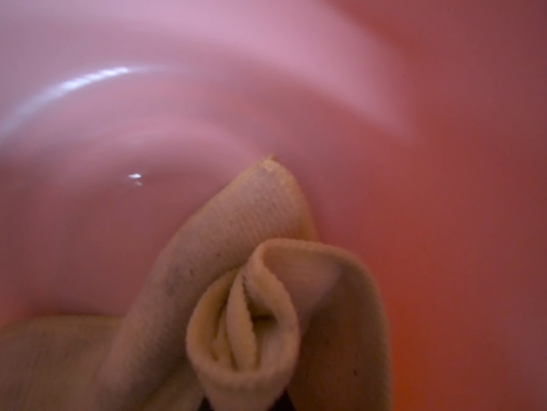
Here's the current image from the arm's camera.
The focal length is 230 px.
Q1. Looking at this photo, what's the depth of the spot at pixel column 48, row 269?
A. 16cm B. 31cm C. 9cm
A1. C

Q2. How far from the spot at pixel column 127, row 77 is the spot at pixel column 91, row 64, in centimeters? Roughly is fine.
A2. 1cm.

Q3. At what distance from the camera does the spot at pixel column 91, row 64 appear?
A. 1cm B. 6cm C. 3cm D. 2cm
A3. B

